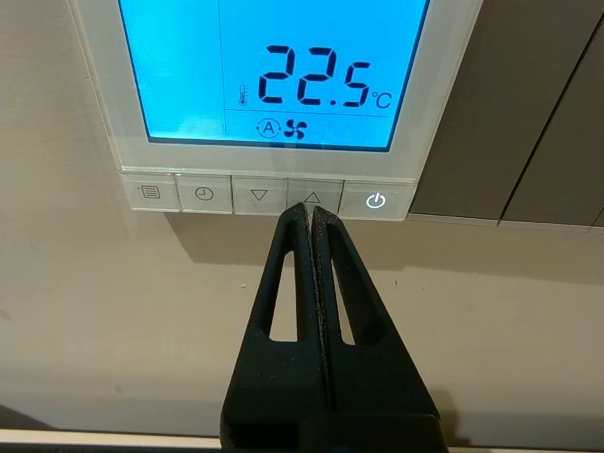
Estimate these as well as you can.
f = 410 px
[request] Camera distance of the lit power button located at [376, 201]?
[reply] Its depth is about 12.4 cm.
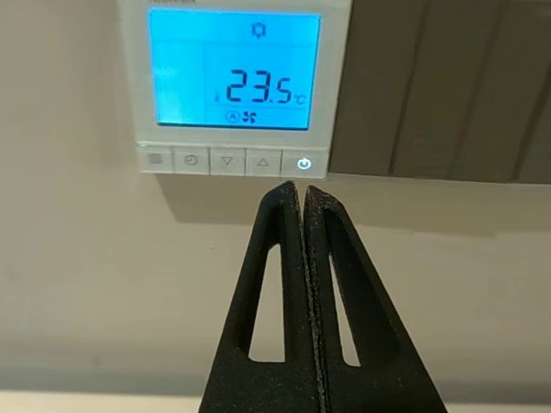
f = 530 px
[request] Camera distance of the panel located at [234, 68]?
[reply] Its depth is about 21.5 cm.
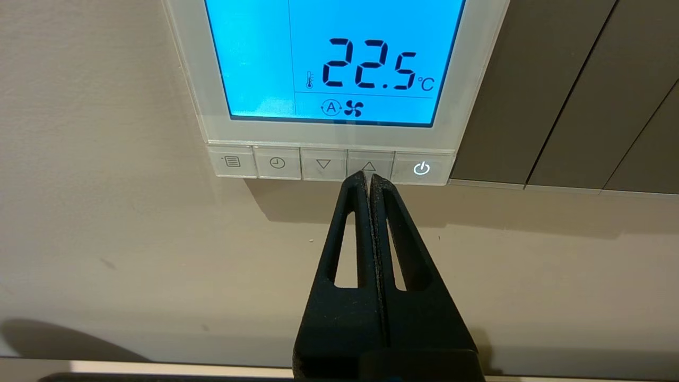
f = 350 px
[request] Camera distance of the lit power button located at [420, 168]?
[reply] Its depth is about 12.2 cm.
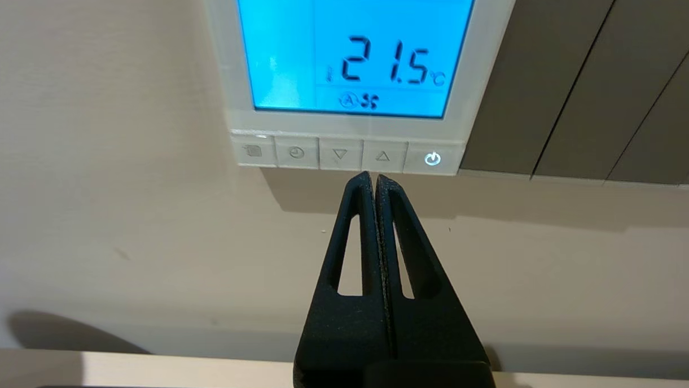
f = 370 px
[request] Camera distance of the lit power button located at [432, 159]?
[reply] Its depth is about 13.8 cm.
